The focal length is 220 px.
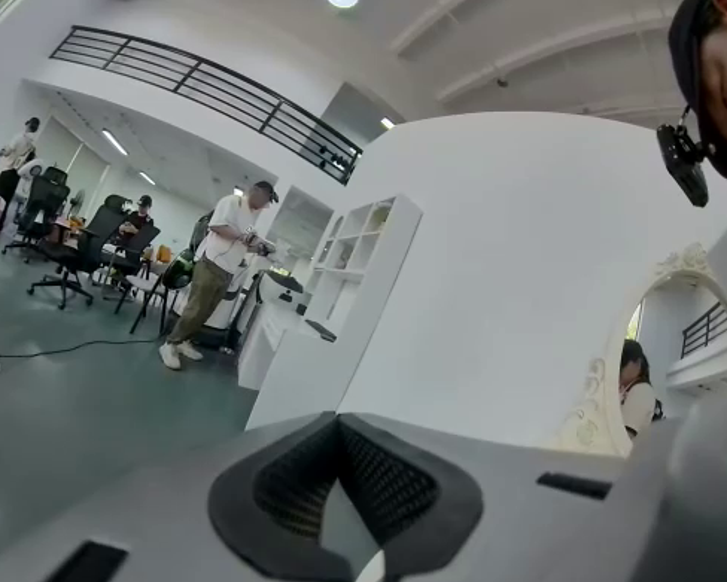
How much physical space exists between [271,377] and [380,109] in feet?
18.80

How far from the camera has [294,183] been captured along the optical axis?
3.17m

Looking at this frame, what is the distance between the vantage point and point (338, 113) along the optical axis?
14.987ft

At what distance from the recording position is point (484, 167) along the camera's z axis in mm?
1359

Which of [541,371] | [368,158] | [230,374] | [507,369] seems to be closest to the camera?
[541,371]

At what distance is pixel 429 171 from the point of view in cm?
184.2

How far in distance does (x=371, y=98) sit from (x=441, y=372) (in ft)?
17.80

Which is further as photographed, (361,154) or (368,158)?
(361,154)

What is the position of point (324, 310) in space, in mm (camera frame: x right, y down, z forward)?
(-363, 178, 2036)

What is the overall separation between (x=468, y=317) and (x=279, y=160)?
3368 millimetres

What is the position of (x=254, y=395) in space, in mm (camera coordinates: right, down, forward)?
(-918, 888, 1645)

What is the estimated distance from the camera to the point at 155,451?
637 mm

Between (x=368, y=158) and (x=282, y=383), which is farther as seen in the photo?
(x=368, y=158)

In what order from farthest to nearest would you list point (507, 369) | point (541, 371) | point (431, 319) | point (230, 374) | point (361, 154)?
1. point (361, 154)
2. point (230, 374)
3. point (431, 319)
4. point (507, 369)
5. point (541, 371)

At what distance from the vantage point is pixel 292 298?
254.9 cm

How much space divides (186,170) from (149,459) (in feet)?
17.67

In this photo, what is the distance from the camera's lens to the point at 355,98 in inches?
176.65

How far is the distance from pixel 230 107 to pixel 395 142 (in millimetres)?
2602

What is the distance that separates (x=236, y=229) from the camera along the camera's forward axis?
156.6 centimetres

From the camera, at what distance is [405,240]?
1.64 meters

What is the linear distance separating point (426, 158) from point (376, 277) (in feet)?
4.46

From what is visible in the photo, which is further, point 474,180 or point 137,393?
point 474,180

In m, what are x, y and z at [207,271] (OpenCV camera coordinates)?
(-1.243, -0.173, 1.552)
